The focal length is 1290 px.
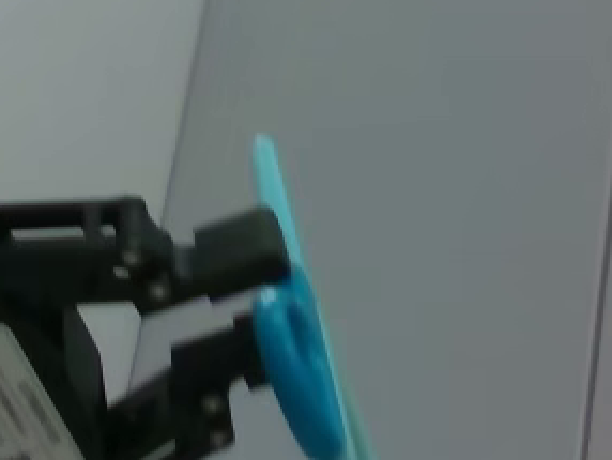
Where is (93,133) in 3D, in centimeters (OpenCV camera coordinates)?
(-14.9, -6.8, 89.8)

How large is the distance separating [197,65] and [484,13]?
288 millimetres

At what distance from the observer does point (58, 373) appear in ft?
0.99

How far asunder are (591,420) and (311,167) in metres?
0.27

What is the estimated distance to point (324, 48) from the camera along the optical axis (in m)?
0.83

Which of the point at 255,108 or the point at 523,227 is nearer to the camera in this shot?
the point at 523,227

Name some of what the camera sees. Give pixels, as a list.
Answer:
- scissors [315,369]

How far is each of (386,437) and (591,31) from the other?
0.765 ft

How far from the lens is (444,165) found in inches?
28.17

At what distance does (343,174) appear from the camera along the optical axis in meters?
0.78

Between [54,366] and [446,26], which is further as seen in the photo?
[446,26]

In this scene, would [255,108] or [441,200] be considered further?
[255,108]

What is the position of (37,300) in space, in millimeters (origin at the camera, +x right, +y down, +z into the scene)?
(-62, 17, 298)

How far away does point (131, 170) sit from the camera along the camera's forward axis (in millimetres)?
918

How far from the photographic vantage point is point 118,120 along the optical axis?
0.91 metres

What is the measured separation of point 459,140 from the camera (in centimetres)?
71.2

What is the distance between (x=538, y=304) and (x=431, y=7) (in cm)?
20.8

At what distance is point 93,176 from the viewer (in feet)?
2.94
